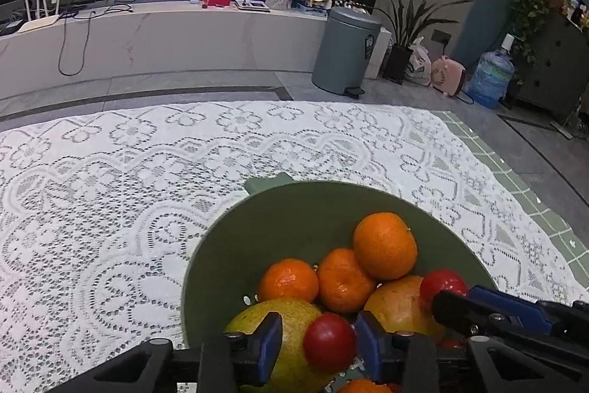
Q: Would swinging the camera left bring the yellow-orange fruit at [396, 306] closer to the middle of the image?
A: no
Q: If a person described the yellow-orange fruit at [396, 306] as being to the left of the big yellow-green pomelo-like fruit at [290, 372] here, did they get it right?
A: no
